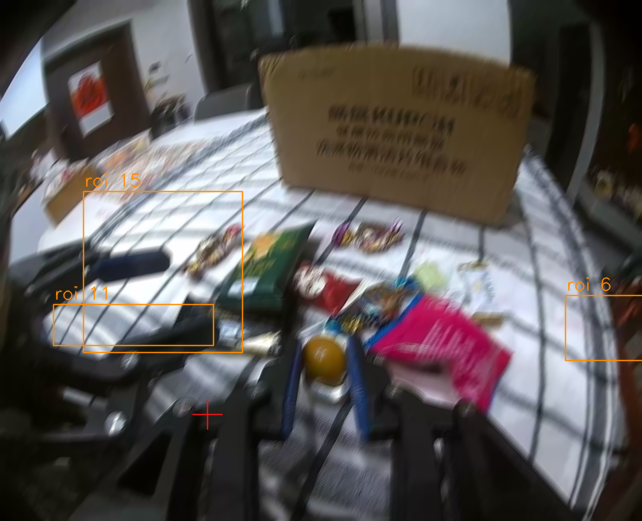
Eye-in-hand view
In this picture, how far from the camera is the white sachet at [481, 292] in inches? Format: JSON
{"estimate_in": 5.6}
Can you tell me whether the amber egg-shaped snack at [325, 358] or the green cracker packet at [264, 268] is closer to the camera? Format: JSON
{"estimate": "amber egg-shaped snack"}
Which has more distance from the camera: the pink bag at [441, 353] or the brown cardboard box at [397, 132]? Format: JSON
{"estimate": "brown cardboard box"}
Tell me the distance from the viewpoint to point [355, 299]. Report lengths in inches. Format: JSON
{"estimate_in": 5.7}
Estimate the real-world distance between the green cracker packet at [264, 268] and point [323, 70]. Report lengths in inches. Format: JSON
{"estimate_in": 6.4}
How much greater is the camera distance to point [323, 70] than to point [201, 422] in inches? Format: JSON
{"estimate_in": 3.3}
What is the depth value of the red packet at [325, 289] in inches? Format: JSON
{"estimate_in": 5.8}
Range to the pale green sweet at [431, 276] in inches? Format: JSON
{"estimate_in": 6.1}
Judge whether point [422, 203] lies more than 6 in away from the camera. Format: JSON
{"estimate": true}
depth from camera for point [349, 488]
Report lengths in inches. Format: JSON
{"estimate_in": 3.4}
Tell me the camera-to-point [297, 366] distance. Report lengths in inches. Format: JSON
{"estimate_in": 3.8}
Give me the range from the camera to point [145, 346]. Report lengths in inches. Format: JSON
{"estimate_in": 3.1}
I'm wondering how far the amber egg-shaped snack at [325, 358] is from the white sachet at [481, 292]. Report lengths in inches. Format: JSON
{"estimate_in": 4.4}
